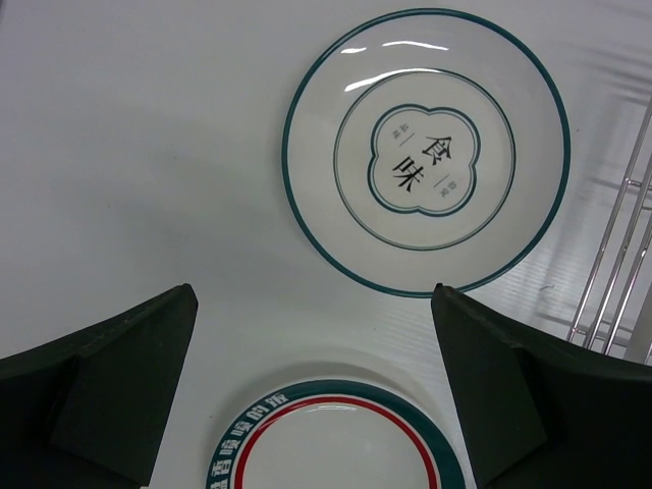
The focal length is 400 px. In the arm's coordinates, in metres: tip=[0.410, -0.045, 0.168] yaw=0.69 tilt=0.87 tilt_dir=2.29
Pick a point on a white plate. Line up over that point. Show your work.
White plate: pixel (426, 138)
Spot straight below the gripper: (325, 268)
Offset right in the image ~ 0.075 m
Offset up in the image ~ 0.097 m
Image right, in the arm's axes = (cos(yaw), sin(yaw)) = (cos(0.69), sin(0.69)) = (0.771, 0.637)
Image up, in the arm's axes = (-sin(yaw), cos(yaw)) = (-0.637, 0.771)
Move = offset right * image right + offset up * image up = 0.075 * (0.771, 0.637) + 0.097 * (-0.637, 0.771) = (-0.004, 0.123) m
Goal = tip + move = (0.410, -0.045) + (-0.004, 0.123) = (0.406, 0.078) m
Length of the move = sqrt((-0.004)**2 + 0.123**2) = 0.123 m
Lined up already (within 0.02 m)? 0.123 >= 0.02, so no
